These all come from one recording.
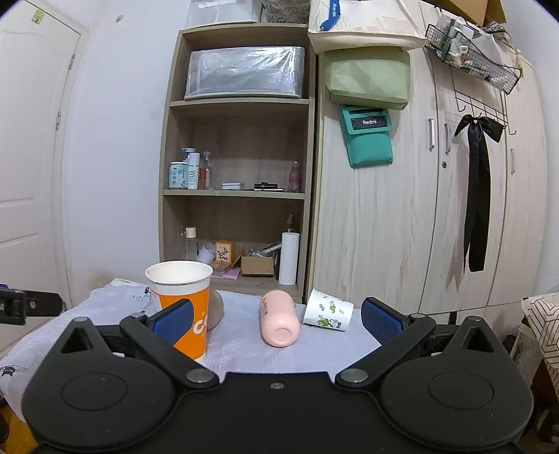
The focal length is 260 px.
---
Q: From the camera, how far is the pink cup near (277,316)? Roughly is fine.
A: 39 centimeters
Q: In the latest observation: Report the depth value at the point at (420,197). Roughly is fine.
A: 71 centimeters
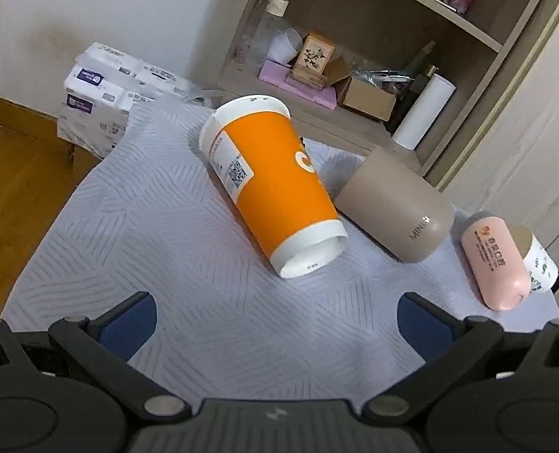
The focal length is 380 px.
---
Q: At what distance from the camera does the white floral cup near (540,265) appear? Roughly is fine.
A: 42 centimeters
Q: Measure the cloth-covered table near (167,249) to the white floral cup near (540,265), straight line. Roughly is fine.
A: 45 centimeters
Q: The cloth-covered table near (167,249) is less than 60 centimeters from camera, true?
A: Yep
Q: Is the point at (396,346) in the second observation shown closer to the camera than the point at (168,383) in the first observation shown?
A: Nope
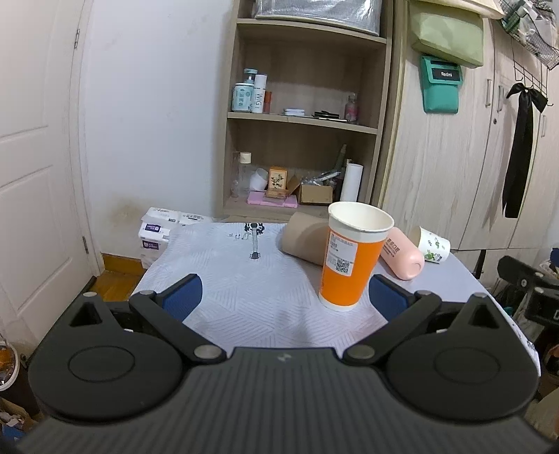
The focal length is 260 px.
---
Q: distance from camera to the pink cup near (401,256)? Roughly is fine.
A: 41 centimeters
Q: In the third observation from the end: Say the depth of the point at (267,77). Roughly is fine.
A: 70 centimeters
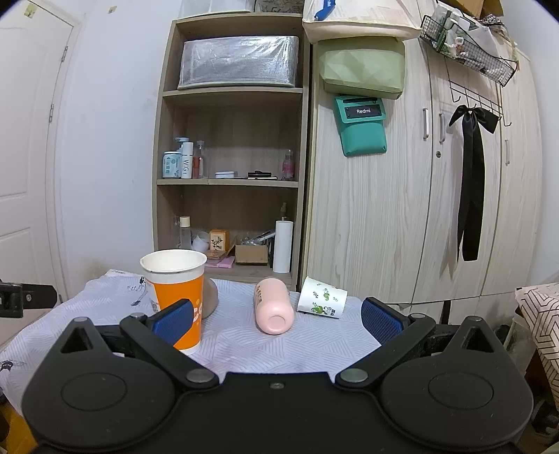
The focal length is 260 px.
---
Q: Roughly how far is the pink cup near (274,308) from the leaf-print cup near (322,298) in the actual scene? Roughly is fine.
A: 10 centimeters
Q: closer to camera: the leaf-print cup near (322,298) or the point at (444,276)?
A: The leaf-print cup near (322,298)
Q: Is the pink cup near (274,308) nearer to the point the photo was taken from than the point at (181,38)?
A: Yep
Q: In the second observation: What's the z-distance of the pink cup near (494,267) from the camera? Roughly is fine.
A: 37 centimeters
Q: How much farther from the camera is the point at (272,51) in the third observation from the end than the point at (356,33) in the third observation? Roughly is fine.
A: 18 centimeters
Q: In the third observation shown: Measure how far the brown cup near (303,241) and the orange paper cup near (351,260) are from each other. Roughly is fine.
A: 13 centimeters
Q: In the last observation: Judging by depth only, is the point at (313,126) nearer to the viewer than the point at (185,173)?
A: Yep
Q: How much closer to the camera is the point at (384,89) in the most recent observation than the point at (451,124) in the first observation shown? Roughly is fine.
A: 10 centimeters
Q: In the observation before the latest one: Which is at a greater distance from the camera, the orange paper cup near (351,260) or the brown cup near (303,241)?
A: The brown cup
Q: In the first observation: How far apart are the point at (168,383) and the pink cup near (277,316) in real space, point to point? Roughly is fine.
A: 35 centimeters
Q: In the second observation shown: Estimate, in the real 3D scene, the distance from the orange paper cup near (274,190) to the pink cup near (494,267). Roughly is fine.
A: 27 centimeters
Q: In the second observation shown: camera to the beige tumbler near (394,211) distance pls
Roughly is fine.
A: 34 centimeters
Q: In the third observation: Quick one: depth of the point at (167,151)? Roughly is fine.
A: 111 centimeters
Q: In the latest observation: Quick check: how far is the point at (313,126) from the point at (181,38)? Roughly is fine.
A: 63 centimeters
